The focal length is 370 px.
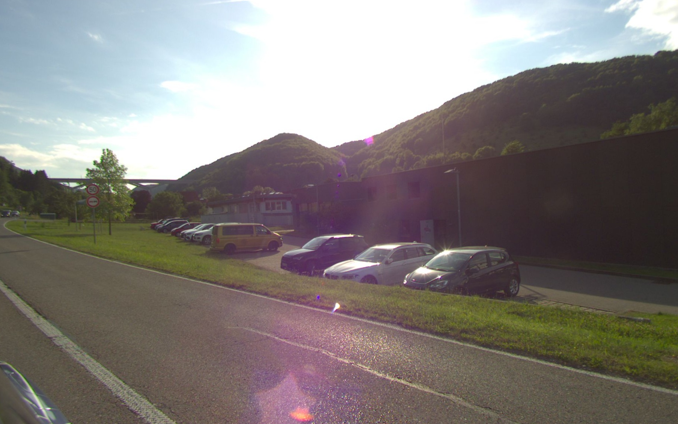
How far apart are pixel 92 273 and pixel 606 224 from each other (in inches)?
807

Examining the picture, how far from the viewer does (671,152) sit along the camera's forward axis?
15565mm

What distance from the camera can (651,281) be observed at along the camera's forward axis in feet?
45.0

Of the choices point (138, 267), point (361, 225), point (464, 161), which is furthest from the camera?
point (361, 225)

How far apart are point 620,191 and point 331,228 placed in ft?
70.9

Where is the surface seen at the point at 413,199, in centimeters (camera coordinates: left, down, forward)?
(-561, -89, 2829)

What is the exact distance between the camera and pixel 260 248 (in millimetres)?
25165

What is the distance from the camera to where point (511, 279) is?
37.0 ft

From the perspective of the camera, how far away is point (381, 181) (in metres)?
31.2

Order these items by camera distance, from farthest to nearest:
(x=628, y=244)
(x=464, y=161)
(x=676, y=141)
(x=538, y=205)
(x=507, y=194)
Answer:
(x=464, y=161) → (x=507, y=194) → (x=538, y=205) → (x=628, y=244) → (x=676, y=141)

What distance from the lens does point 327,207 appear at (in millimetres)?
34905

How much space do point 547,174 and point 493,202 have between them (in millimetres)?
3461

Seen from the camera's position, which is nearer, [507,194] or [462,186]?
[507,194]

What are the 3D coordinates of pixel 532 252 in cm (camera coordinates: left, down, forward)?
(-1056, 214, 2070)

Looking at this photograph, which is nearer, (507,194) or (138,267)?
(138,267)

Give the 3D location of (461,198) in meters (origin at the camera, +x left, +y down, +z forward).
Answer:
(-7.93, -0.82, 24.34)

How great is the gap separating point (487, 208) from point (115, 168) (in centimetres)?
3281

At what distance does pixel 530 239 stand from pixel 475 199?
4096 millimetres

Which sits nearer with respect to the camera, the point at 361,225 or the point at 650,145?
the point at 650,145

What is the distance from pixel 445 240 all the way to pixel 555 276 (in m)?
12.0

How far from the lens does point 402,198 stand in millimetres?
29066

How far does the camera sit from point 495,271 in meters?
11.0

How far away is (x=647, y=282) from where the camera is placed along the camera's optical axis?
1337 cm
